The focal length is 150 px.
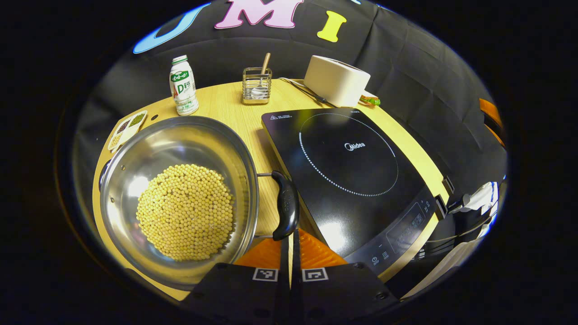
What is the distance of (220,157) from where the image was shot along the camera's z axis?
0.19 meters

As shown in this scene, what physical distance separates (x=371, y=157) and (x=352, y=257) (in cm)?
17.6

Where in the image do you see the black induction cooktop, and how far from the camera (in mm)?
(348, 167), 195 mm

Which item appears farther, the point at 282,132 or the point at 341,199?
the point at 282,132

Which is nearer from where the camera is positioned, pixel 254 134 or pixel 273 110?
pixel 254 134

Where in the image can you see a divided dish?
(128, 130)

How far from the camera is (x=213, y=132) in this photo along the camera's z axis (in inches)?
7.07

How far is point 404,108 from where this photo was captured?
2.503 ft

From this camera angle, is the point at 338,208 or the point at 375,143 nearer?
the point at 338,208

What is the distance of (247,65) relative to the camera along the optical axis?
463mm

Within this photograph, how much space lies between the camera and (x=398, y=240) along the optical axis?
134mm

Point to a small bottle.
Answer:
[183,85]

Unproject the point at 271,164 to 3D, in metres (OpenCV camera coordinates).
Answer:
(-0.028, 0.000, 0.239)

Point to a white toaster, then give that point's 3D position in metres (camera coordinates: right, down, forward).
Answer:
(336, 81), at (0.134, -0.268, 0.327)

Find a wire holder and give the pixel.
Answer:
[256, 85]

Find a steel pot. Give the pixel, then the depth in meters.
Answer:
[181, 145], 0.188 meters

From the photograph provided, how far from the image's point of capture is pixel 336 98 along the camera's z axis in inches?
14.20

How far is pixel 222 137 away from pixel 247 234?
0.465 ft

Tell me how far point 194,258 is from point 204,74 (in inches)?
26.58

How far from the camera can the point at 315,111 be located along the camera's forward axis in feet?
0.87

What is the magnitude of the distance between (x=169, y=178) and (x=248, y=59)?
59.3 centimetres

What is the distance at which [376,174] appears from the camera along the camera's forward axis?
194mm

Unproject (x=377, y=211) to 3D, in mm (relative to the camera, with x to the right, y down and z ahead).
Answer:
(120, 72, 158)
